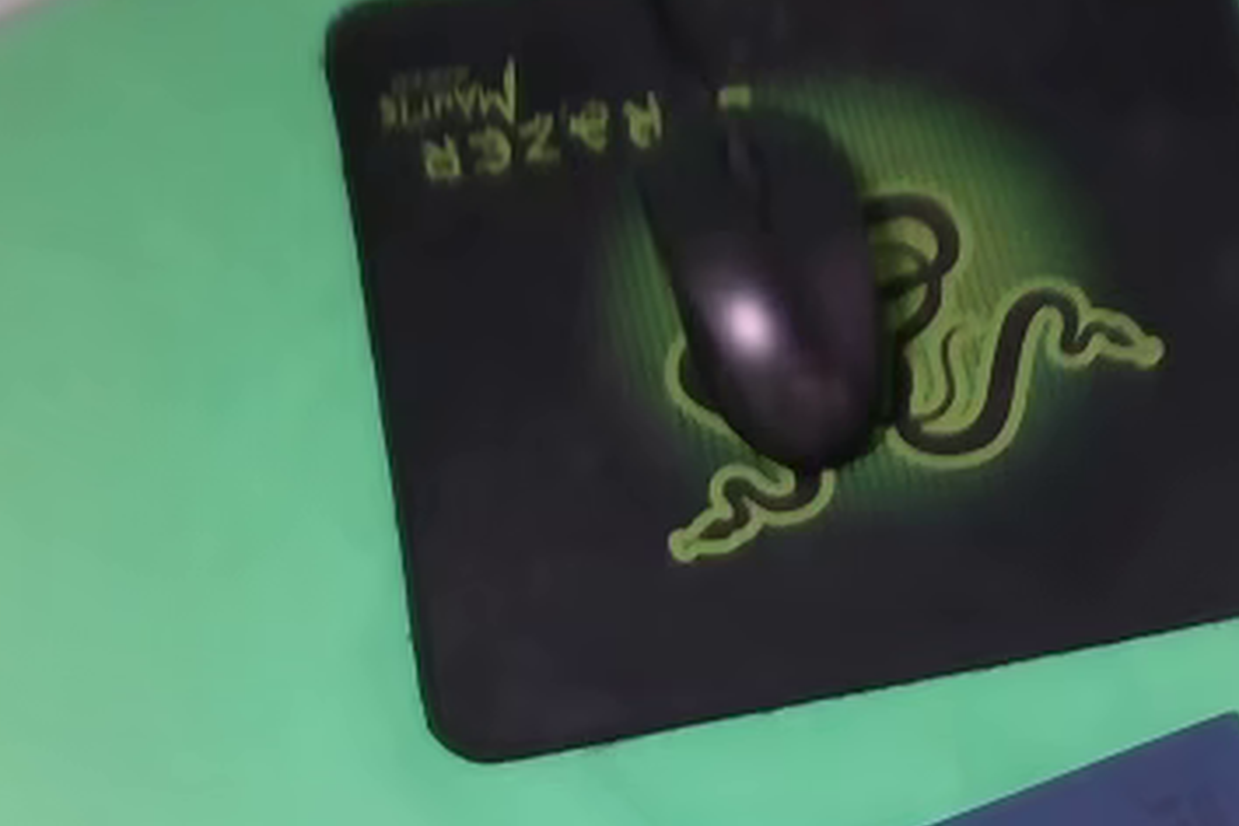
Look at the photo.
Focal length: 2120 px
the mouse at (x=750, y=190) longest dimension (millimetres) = 109
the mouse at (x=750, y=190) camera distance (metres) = 0.593
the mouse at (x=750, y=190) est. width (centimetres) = 5.5
